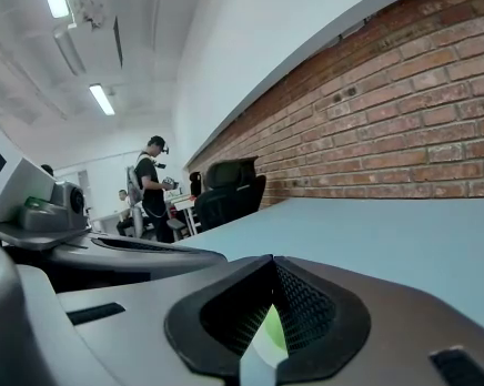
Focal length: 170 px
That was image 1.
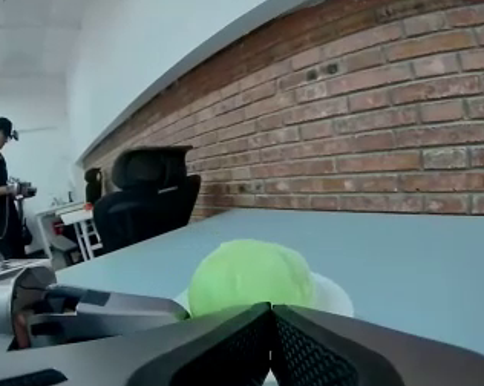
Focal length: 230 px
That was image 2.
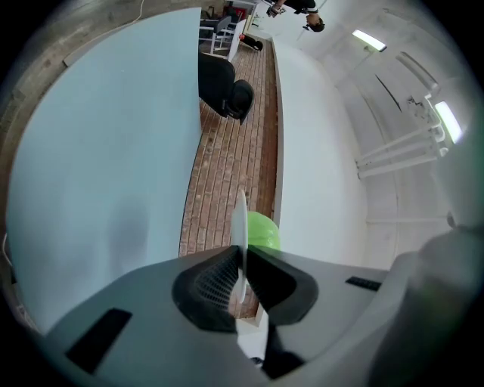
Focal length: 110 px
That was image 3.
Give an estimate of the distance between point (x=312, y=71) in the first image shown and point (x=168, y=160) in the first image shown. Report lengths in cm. It's about 410.4 cm.
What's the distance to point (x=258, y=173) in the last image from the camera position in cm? Close to 91.0 cm.
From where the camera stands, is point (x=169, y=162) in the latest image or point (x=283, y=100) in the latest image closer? Point (x=169, y=162) in the latest image is closer to the camera.
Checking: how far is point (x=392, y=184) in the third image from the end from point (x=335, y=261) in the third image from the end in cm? They're about 39.4 cm apart.
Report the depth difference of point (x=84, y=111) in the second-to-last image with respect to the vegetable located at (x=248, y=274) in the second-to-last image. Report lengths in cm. by 219.2 cm
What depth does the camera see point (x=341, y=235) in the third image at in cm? I'd estimate 91.1 cm.
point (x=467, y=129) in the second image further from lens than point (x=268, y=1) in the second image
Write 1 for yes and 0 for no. 0
